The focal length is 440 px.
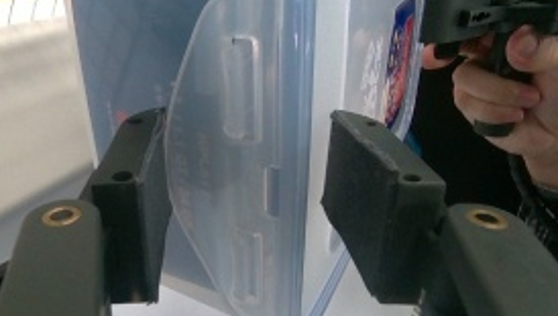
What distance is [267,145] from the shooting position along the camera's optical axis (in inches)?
4.66

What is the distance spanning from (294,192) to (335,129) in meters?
0.021

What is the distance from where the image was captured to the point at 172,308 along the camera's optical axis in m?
0.305

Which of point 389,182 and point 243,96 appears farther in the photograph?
point 243,96

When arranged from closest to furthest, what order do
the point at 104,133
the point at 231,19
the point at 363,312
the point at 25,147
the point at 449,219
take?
the point at 449,219
the point at 231,19
the point at 104,133
the point at 25,147
the point at 363,312

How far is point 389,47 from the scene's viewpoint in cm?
21.3

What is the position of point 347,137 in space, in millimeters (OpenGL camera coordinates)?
(15, 5, -106)

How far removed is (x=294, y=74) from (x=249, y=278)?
7.2 cm

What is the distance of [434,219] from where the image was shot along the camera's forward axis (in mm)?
86

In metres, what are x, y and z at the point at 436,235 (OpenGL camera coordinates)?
(0.028, -0.014, -0.085)

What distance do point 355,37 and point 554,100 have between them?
0.583ft

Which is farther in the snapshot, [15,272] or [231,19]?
[231,19]

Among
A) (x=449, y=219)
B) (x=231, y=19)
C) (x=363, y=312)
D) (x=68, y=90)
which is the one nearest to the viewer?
(x=449, y=219)

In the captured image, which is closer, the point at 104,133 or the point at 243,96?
the point at 243,96

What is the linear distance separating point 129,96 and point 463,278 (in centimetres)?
11.9

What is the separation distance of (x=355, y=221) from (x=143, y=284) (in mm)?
48

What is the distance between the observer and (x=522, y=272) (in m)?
0.069

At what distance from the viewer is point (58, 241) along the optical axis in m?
0.065

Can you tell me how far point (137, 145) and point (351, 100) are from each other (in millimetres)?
108

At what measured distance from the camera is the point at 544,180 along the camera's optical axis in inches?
13.14

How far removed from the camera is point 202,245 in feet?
0.491

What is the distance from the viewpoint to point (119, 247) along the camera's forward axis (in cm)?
8.2

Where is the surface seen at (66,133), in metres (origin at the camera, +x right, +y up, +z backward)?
(-0.165, 0.019, -0.325)
